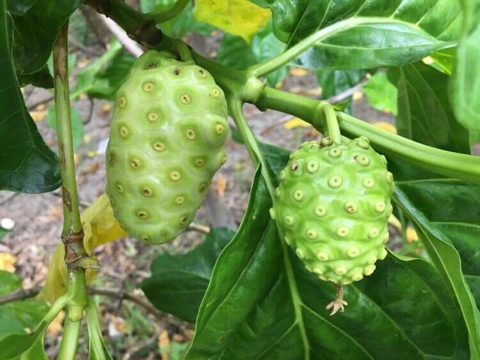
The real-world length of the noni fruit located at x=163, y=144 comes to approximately 9 cm.
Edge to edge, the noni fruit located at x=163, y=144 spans 6 cm.
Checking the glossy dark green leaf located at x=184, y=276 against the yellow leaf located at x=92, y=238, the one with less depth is the yellow leaf.
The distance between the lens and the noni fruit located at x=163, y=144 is 40 cm.
